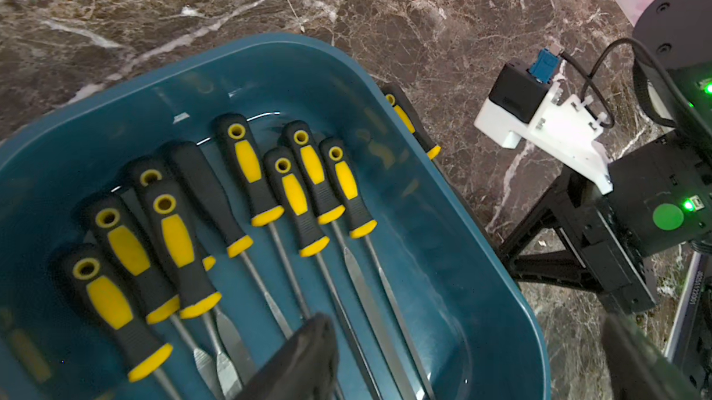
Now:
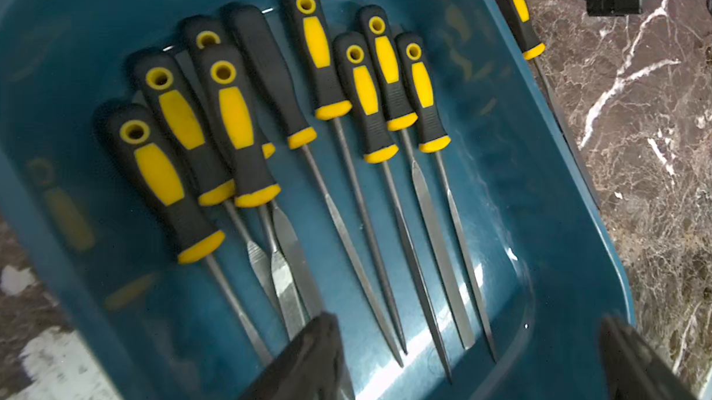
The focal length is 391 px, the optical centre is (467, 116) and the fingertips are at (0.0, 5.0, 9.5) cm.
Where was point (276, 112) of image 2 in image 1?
[215, 227]
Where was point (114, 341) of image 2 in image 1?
out of view
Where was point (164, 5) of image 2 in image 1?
[111, 154]
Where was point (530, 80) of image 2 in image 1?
[431, 165]
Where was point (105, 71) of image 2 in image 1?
[59, 219]
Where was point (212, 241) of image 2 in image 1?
[160, 354]
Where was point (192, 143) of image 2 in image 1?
[138, 269]
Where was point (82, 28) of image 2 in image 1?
[40, 189]
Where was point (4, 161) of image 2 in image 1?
out of view
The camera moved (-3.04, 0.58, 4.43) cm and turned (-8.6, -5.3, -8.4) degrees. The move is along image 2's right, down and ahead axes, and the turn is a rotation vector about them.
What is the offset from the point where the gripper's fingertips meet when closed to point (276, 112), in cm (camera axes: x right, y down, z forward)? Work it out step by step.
Match in image 1: (215, 227)
Lens distortion: small, but non-square pixels can throw off triangulation
Estimated depth ~ 17.5 cm
Right of the camera = (x - centre x) * depth / focal length = (276 - 467) * 17.5 / 391 = -8.5 cm
Down from the camera = (y - centre y) * depth / focal length = (112 - 116) * 17.5 / 391 = -0.2 cm
From the fingertips = (right, down, depth) - fingertips = (-8.5, -0.2, 17.5) - (0.0, 5.0, 9.5) = (-8.5, -5.2, 8.0) cm
Would closing now pinch that exact spot? no
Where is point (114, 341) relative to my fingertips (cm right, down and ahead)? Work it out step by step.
Match in image 1: out of view, so can't triangulate
Estimated depth ~ 9.9 cm
Right of the camera ~ -9.0 cm
Down from the camera ~ 5.4 cm
From the fingertips = (right, down, depth) - fingertips = (-9.0, 5.4, 9.9) - (0.0, 5.0, 9.5) = (-9.0, 0.4, 0.4) cm
Would closing now pinch that exact spot? no
